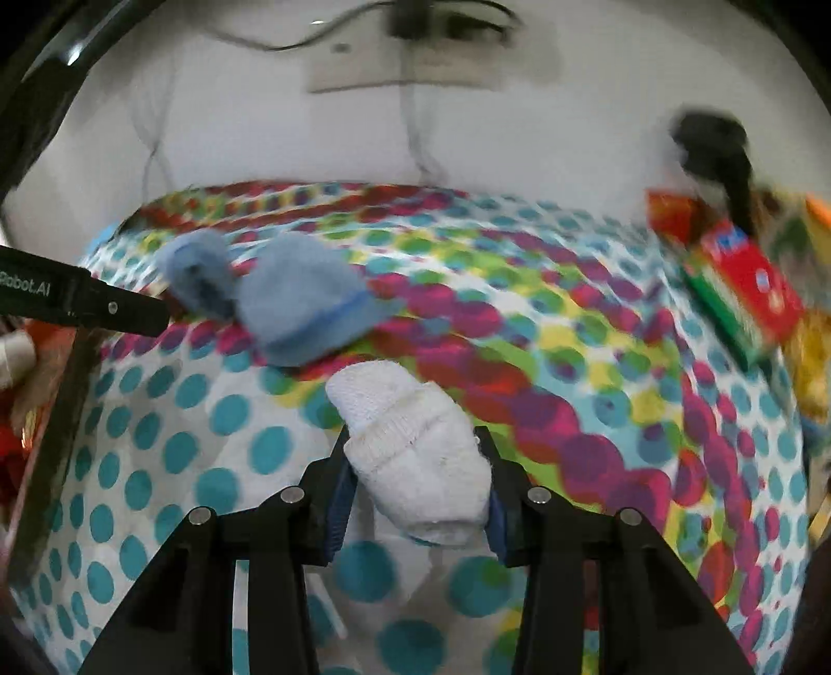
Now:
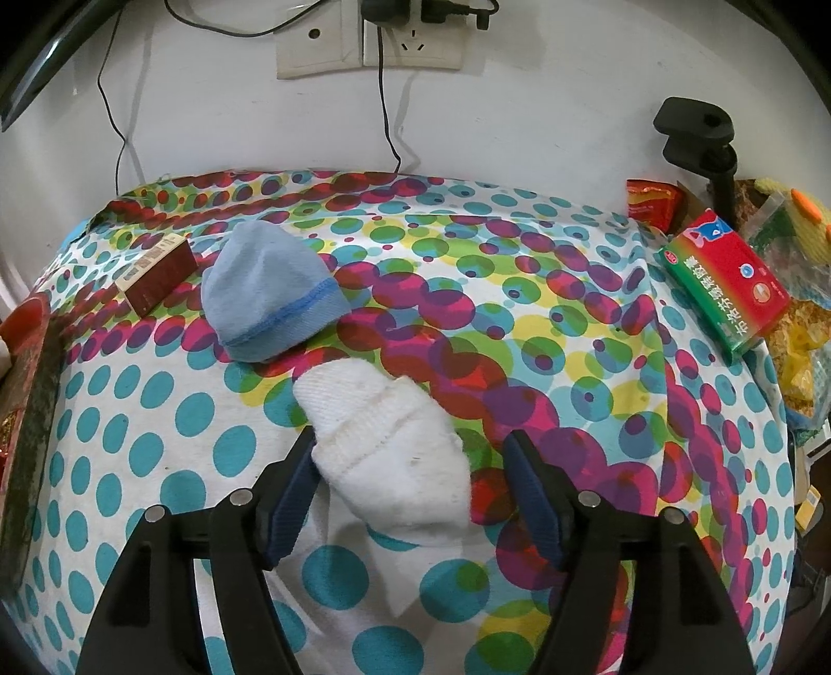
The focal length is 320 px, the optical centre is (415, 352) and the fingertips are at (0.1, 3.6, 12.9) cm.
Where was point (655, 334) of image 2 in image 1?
[672, 344]
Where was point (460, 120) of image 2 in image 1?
[485, 134]
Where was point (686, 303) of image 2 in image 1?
[704, 314]
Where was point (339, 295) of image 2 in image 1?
[371, 304]
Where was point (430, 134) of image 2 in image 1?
[456, 148]
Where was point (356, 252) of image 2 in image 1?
[387, 263]
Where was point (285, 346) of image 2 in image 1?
[319, 351]
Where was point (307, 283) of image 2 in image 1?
[340, 292]
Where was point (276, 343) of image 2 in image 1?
[310, 348]
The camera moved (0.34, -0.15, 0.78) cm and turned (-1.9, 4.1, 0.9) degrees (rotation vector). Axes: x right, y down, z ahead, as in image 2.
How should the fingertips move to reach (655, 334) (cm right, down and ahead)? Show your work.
Match in image 1: (672, 344)
Lens distortion: too large to triangulate
Depth ≈ 13.6 cm
Right of the camera ≈ 12.9 cm
Down from the camera ≈ -1.0 cm
Offset = (right, down, depth) − fingertips = (12.9, -1.0, 13.6) − (0.1, 3.6, 12.9) = (12.8, -4.6, 0.7) cm
Between the fingers? no
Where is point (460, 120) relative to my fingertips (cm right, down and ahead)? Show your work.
Match in image 1: (485, 134)
Lens distortion: too large to triangulate
Depth ≈ 22.9 cm
Right of the camera ≈ 4.1 cm
Down from the camera ≈ -20.9 cm
Offset = (right, down, depth) − fingertips = (4.1, -20.9, 22.9) − (0.1, 3.6, 12.9) = (4.0, -24.5, 10.0) cm
Between the fingers? no
